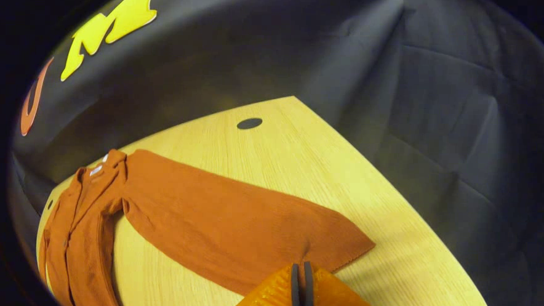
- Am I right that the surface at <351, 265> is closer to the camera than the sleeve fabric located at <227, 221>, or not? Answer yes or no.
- yes
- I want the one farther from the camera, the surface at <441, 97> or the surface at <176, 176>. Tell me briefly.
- I think the surface at <441, 97>.
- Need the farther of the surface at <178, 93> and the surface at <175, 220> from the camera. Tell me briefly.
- I'd go with the surface at <178, 93>.
